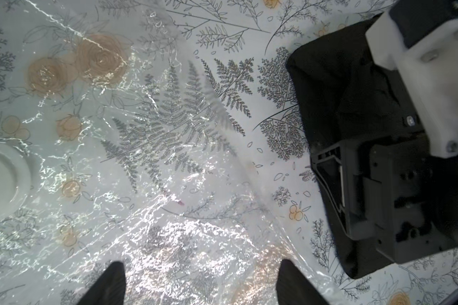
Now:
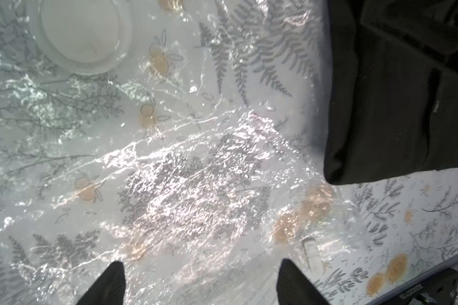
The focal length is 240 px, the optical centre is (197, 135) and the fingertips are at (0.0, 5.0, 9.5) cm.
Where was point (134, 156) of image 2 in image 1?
[63, 274]
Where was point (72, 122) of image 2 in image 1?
out of view
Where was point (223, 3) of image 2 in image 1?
[120, 117]
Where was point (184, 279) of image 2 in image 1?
out of view
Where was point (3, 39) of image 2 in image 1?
out of view
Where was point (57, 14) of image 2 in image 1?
out of view
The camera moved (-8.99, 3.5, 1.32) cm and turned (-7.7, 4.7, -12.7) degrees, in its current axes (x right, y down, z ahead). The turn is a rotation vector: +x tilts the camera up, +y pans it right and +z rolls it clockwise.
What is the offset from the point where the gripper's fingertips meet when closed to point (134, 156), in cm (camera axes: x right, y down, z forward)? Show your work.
In image 1: (63, 274)
Lens distortion: small
Without the rotation = (63, 274) rotated by (7.7, -4.7, 12.7) degrees = (21, 206)
Parallax in x = 21 − 134 = -113 px
Pixels from centre = 21 − 197 = -176 px
Depth = (focal length × move right − pixels from centre × move ahead) / parallax = (240 × (-8.99) − (-176) × 1.32) / (-113) = (-2157.6 − (-232.32)) / (-113) = -1925.28 / (-113) = 17.0 cm
Right of the camera = (x − centre x) × depth / focal length = (134 − 197) × 17.0 / 240 = -4.5 cm
Down from the camera = (y − centre y) × depth / focal length = (156 − 135) × 17.0 / 240 = 1.5 cm
From the fingertips = (right, down, depth) − fingertips = (-4.5, 1.5, 17.0) − (0.0, 5.0, 9.5) = (-4.5, -3.5, 7.5) cm
Between the fingers? no
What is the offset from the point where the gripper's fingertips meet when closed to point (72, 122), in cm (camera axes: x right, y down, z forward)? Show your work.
In image 1: out of view, so can't triangulate
Depth ≈ 15.3 cm
Right of the camera = (x − centre x) × depth / focal length = (72 − 197) × 15.3 / 240 = -8.0 cm
Down from the camera = (y − centre y) × depth / focal length = (122 − 135) × 15.3 / 240 = -0.8 cm
From the fingertips = (right, down, depth) − fingertips = (-8.0, -0.8, 15.3) − (0.0, 5.0, 9.5) = (-8.0, -5.8, 5.8) cm
Between the fingers? no
